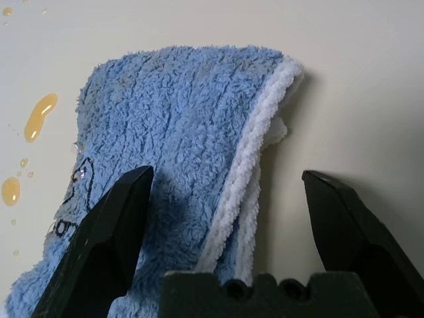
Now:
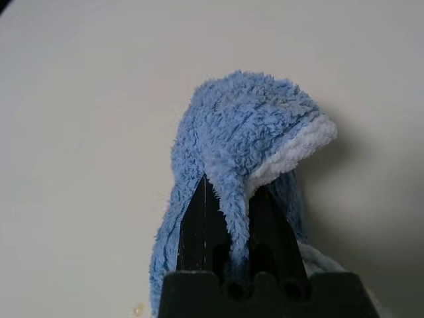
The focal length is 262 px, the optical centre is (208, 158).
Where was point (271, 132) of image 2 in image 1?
moved
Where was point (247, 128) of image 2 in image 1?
moved
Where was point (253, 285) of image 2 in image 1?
on the gripper
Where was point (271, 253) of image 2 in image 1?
on the gripper
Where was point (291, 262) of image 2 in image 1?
on the gripper
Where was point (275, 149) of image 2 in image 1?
moved
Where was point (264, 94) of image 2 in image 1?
moved
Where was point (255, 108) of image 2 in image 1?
moved
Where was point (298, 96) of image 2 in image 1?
moved
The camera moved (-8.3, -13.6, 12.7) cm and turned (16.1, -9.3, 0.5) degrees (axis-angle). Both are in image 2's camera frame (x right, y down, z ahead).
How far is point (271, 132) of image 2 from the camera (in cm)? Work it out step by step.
Match in image 1: it moved, so can't triangulate
Depth ≈ 9.7 cm
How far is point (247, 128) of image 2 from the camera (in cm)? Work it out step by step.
Match in image 1: it moved, so can't triangulate
Depth ≈ 9.7 cm
